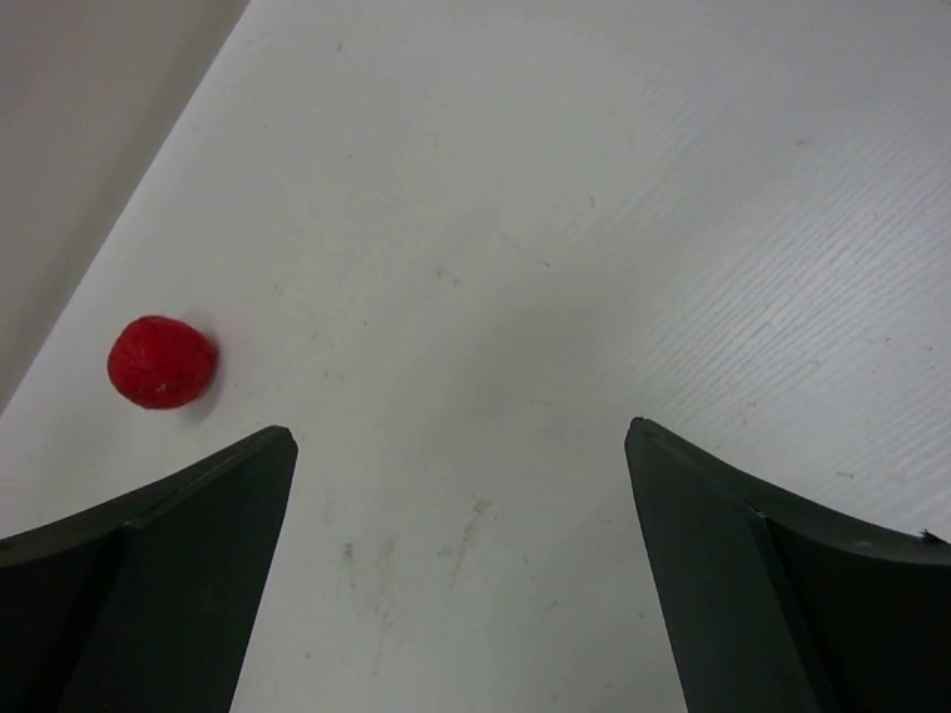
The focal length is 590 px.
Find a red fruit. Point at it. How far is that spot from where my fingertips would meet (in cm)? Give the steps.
Where the fingertips would meet: pixel (458, 437), depth ≈ 14.9 cm
Red fruit: pixel (164, 360), depth ≈ 39.9 cm
Ahead = object depth - fingertip depth = 39.9 - 14.9 = 25.0 cm
Right of the fingertips ≈ -21.0 cm
Down from the fingertips ≈ -2.0 cm
Total distance = √(ahead² + right² + down²) = √(25.0² + (-21.0)² + (-2.0)²) = 32.7 cm
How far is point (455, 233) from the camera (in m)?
0.329
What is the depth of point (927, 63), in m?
0.217
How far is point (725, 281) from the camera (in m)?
0.245
